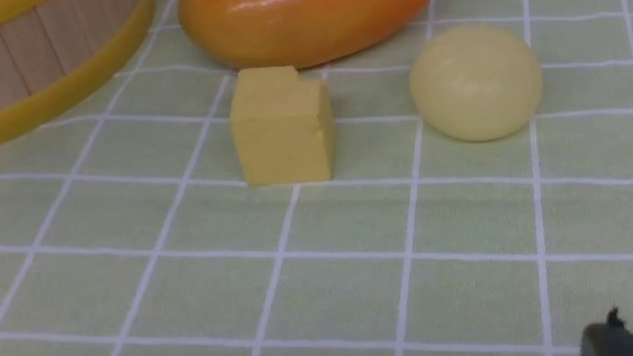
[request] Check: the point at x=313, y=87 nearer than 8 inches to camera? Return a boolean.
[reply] False
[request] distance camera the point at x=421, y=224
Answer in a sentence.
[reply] I'd say 12.0 inches.
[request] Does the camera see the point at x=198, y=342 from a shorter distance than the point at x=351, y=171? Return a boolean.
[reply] True
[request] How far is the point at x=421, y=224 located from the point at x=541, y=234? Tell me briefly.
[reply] Roughly 1.8 inches.
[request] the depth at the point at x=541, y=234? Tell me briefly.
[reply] About 11.4 inches.
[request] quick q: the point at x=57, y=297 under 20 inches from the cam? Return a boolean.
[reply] True
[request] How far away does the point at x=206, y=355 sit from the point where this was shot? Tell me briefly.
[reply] Around 10.9 inches.
